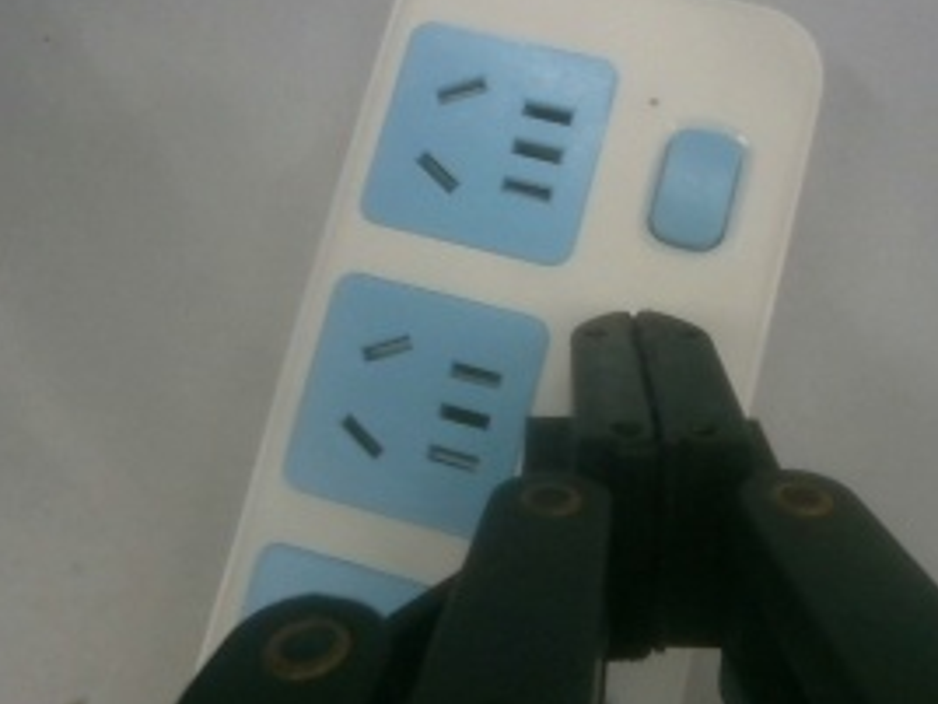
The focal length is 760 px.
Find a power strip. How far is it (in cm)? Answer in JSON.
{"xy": [575, 169], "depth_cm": 11.4}
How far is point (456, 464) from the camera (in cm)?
11.1
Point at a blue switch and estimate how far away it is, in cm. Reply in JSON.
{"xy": [698, 173], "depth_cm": 10.9}
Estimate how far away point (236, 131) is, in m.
0.152
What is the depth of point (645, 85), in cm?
11.4
